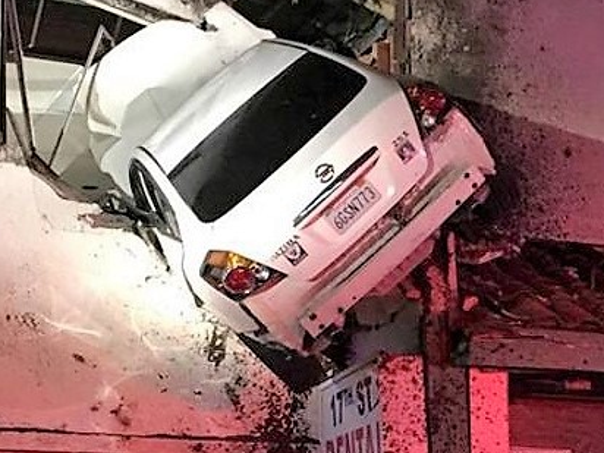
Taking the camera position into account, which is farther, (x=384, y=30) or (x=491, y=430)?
(x=384, y=30)

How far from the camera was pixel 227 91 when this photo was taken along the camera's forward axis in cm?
858

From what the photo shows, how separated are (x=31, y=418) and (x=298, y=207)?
78.2 inches

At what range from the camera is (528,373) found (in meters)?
8.85

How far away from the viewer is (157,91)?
939cm

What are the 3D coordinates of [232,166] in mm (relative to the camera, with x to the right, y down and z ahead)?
(-356, -307, 8248)

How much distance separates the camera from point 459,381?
838 cm

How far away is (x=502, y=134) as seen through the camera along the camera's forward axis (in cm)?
1033

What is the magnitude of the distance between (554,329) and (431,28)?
2.55 m

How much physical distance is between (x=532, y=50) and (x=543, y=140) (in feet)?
1.96

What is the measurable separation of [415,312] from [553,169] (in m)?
2.30

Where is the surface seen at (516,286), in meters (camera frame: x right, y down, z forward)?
(1.23, 0.34, 9.18)

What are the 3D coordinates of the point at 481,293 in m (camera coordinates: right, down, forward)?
(1.00, 0.38, 8.92)

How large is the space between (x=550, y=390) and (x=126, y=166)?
299 cm

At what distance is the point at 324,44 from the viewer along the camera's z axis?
1102cm

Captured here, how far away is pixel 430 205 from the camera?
332 inches

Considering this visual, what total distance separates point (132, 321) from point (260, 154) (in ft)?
4.81

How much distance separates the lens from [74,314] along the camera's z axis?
29.7 feet

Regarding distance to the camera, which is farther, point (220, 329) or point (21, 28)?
point (21, 28)

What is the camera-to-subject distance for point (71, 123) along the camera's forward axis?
10.2 meters
